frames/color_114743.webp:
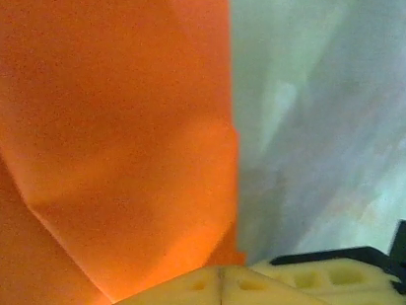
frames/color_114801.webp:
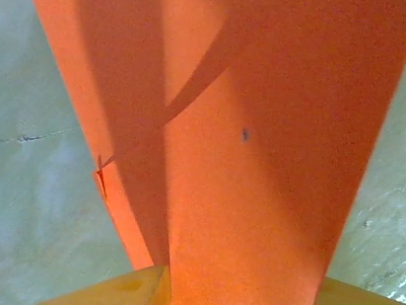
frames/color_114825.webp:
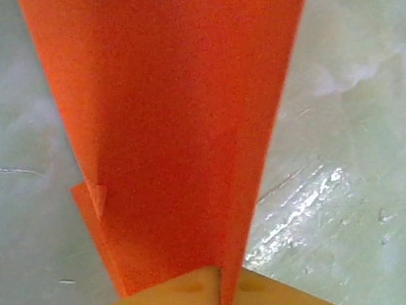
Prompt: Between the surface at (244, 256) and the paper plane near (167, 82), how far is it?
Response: The distance separating the paper plane near (167, 82) and the surface at (244, 256) is roughly 4.8cm.

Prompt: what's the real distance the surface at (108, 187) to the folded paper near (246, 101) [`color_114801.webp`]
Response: A string stretched from the surface at (108, 187) to the folded paper near (246, 101) would measure 4.6cm.

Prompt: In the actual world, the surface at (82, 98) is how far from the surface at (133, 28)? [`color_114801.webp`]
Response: A straight line from the surface at (82, 98) to the surface at (133, 28) would be 2.5cm long.

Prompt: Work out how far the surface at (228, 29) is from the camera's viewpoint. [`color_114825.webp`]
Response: The distance between the lens and the surface at (228, 29) is 9.8cm.

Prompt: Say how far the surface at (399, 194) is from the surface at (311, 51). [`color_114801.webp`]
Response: Taking depth into account, the surface at (399, 194) and the surface at (311, 51) are 4.3cm apart.

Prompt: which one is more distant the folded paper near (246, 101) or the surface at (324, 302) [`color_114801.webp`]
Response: Comparing the folded paper near (246, 101) with the surface at (324, 302), the object at greater depth is the folded paper near (246, 101).

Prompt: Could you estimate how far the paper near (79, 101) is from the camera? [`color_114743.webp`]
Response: The camera is separated from the paper near (79, 101) by 7.8cm.

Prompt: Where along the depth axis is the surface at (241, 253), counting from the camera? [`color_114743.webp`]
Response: As far as I can tell, the surface at (241, 253) is 13.2cm from the camera.

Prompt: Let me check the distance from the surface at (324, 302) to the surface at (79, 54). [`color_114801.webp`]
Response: The straight-line distance between the surface at (324, 302) and the surface at (79, 54) is 9.0cm.

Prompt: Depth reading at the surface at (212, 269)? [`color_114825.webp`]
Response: The surface at (212, 269) lies at roughly 8.7cm from the camera.

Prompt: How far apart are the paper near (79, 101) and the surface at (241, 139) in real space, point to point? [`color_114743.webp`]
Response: A straight line from the paper near (79, 101) to the surface at (241, 139) would be 5.4cm long.

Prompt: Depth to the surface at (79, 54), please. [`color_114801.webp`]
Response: The surface at (79, 54) lies at roughly 11.1cm from the camera.

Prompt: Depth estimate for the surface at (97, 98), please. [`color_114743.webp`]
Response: Relative to the camera, the surface at (97, 98) sits at a depth of 8.0cm.

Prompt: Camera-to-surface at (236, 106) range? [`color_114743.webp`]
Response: Looking through the camera, the surface at (236, 106) is about 11.1cm away.

